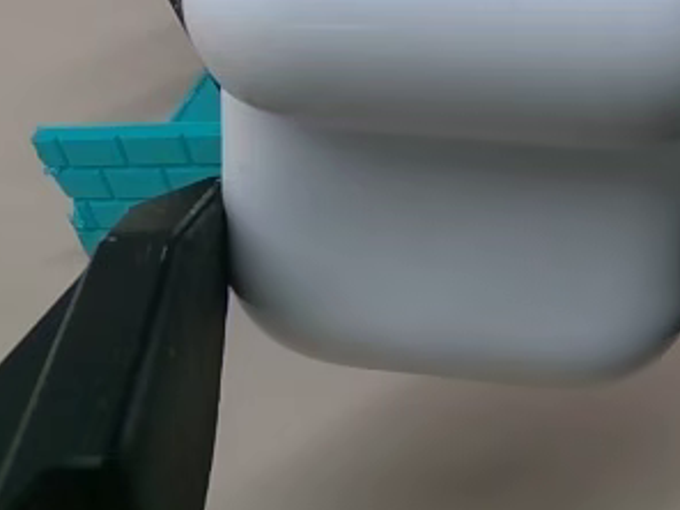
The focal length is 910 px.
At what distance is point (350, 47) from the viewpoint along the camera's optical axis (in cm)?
7.1

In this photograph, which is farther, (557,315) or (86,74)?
(86,74)

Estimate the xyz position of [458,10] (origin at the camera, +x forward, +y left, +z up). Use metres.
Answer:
(0.069, -0.009, 0.019)

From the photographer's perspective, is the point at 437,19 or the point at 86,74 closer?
the point at 437,19

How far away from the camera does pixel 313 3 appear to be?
70 millimetres

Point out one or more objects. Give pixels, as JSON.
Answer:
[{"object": "white case", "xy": [481, 145]}]

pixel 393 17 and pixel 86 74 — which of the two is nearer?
pixel 393 17

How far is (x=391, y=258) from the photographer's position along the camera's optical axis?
0.087m

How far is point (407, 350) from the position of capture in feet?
0.300

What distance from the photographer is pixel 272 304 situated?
94mm

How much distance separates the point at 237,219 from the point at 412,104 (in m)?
0.028

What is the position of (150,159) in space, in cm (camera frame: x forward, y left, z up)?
(17.5, 3.7, 1.9)

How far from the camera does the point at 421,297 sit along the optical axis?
0.290 ft

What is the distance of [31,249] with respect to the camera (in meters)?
0.203

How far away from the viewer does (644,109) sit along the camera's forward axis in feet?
0.227

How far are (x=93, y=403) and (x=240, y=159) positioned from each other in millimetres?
32

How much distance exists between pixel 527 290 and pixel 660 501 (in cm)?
4.9

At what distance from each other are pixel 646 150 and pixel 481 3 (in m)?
0.023
